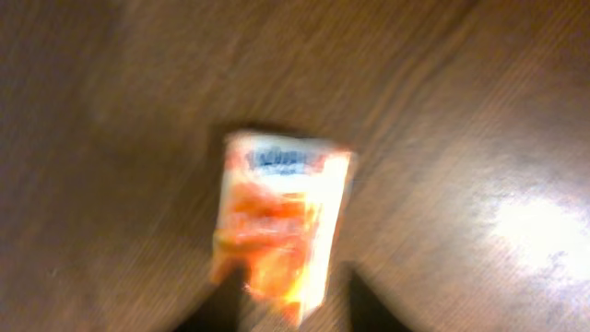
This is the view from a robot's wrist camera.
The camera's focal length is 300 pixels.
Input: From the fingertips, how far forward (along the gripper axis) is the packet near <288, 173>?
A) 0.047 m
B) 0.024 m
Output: A) 0.047 m
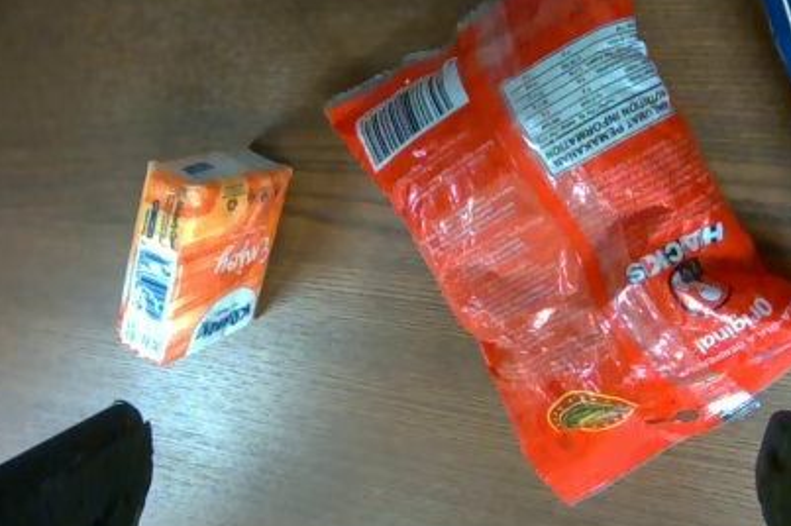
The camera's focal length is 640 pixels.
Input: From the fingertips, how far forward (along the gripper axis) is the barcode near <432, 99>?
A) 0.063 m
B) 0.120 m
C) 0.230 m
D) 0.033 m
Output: B) 0.120 m
